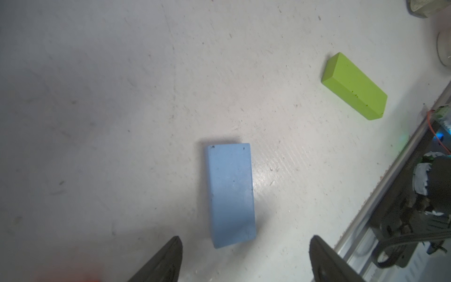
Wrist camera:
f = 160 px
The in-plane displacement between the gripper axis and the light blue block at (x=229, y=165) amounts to 0.5cm to the left and 3.6cm up.
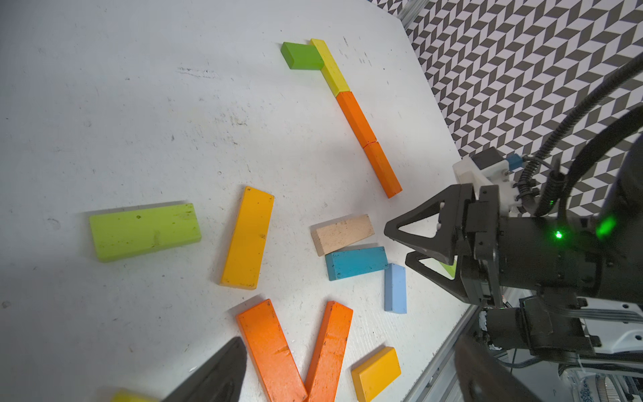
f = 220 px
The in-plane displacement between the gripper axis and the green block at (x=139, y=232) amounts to 14.7cm to the left and 0.1cm up.
